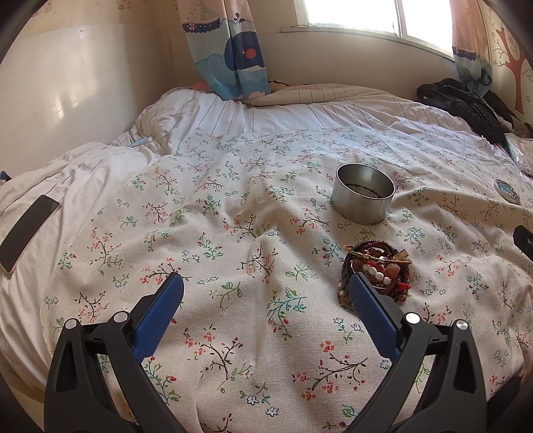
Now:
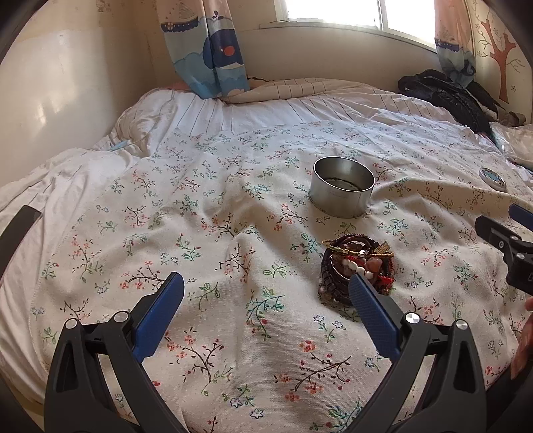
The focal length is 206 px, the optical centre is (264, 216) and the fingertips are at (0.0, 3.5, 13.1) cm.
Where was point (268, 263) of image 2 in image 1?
[291, 265]
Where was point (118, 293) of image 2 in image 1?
[138, 287]
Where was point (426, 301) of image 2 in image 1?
[439, 308]
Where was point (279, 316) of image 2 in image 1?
[301, 317]
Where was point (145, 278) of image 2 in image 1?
[166, 274]
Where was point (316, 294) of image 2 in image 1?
[336, 297]
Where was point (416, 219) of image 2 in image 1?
[432, 228]
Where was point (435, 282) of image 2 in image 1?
[449, 290]
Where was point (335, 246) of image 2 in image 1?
[356, 251]
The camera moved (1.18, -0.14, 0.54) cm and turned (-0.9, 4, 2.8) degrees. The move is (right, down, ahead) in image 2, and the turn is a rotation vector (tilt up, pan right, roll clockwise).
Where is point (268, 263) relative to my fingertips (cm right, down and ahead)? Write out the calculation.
Same point in image 1: (291, 265)
Lens distortion: small
Corrected for the turn = (291, 265) rotated by (0.9, -4, -2.8) degrees = (279, 260)
Disparity in x = 279 - 268 = 11 px
Pixels from centre = 279 - 264 = 15 px
Depth = (focal length · move right - pixels from centre · move ahead) / disparity = (206 · 1.18 - 15 · 0.54) / 11 = (243.08 - 8.1) / 11 = 234.98 / 11 = 21.4 cm
Right of the camera = (x - centre x) · depth / focal length = (268 - 264) · 21.4 / 206 = 0.4 cm
Down from the camera = (y - centre y) · depth / focal length = (263 - 216) · 21.4 / 206 = 4.9 cm
Offset = (right, down, depth) - fingertips = (0.4, 4.9, 21.4) - (0.0, 3.5, 13.1) = (0.4, 1.4, 8.3) cm
Is that point where the fingertips would close? no
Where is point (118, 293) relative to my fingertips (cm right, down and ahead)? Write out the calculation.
Same point in image 1: (138, 287)
Lens distortion: too large to triangulate
Depth ≈ 17.3 cm
Right of the camera ≈ -16.1 cm
Down from the camera ≈ 8.5 cm
Offset = (right, down, depth) - fingertips = (-16.1, 8.5, 17.3) - (0.0, 3.5, 13.1) = (-16.1, 5.0, 4.2) cm
Is that point where the fingertips would close? no
